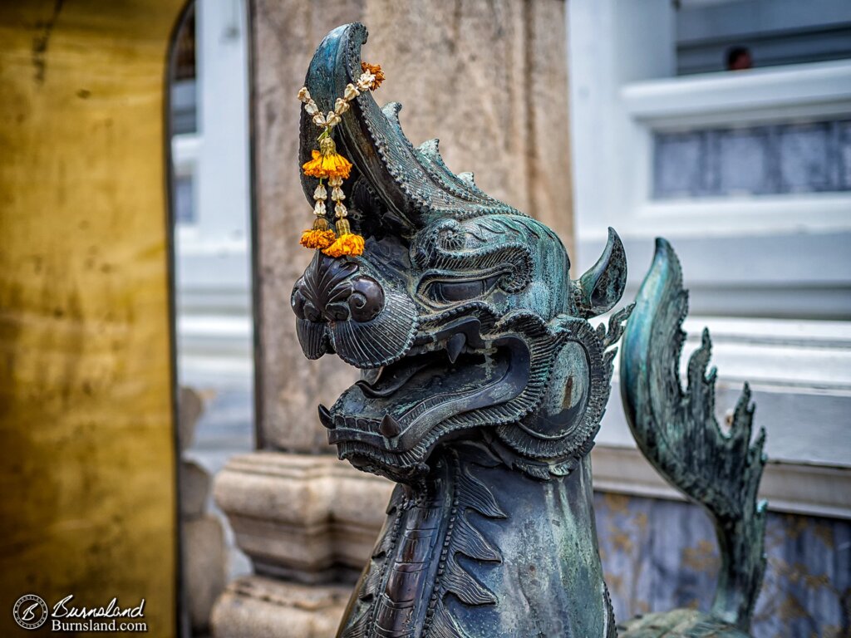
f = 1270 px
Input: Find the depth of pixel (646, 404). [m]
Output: 1.53 m
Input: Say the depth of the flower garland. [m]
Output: 1.23 m
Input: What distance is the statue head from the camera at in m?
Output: 1.30 m
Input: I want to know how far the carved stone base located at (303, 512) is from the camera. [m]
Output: 2.13 m
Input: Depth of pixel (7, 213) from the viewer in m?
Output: 2.31 m
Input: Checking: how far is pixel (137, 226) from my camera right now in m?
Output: 2.47 m
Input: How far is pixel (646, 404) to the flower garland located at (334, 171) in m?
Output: 0.53 m
